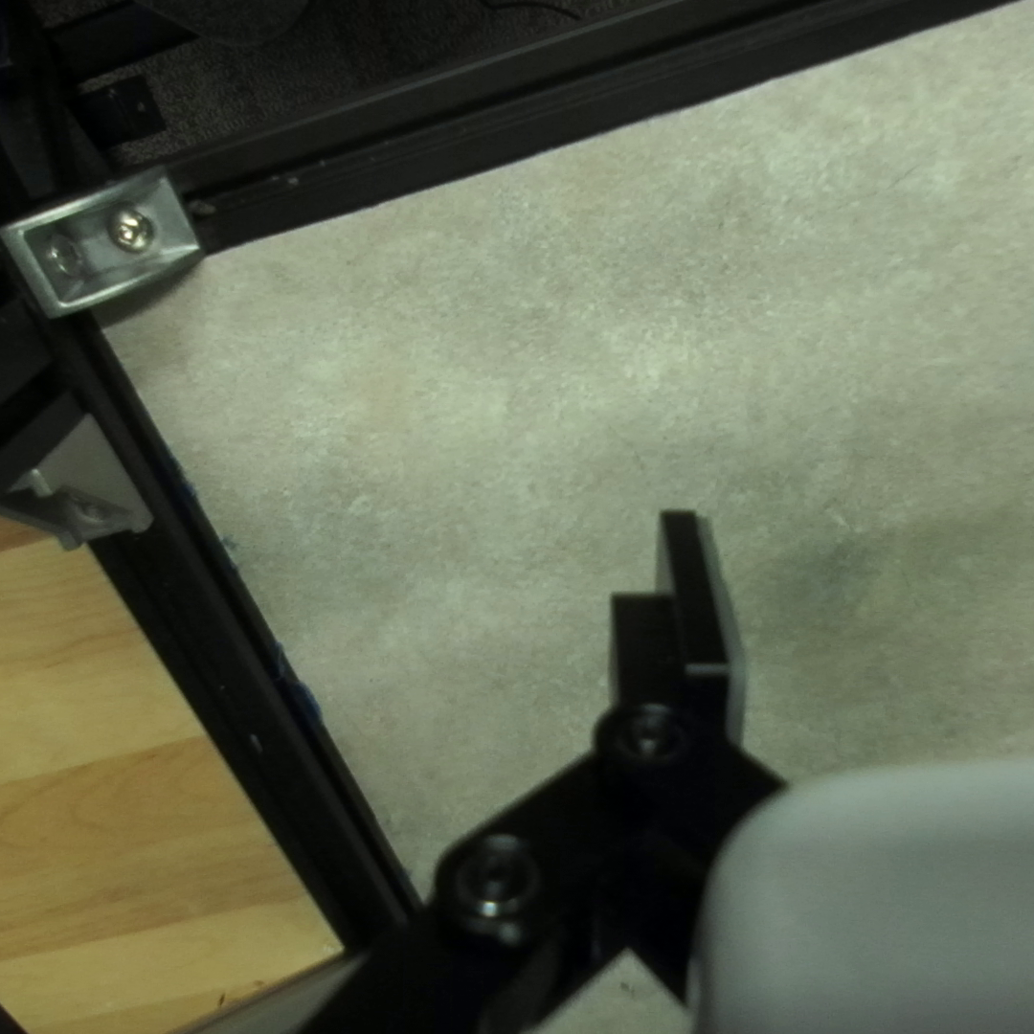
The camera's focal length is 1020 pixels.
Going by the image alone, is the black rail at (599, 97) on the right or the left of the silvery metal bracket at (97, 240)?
right
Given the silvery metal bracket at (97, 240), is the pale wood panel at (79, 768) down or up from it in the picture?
down
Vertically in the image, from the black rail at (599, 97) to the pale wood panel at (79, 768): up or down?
down
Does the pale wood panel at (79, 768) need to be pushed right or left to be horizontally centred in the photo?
right
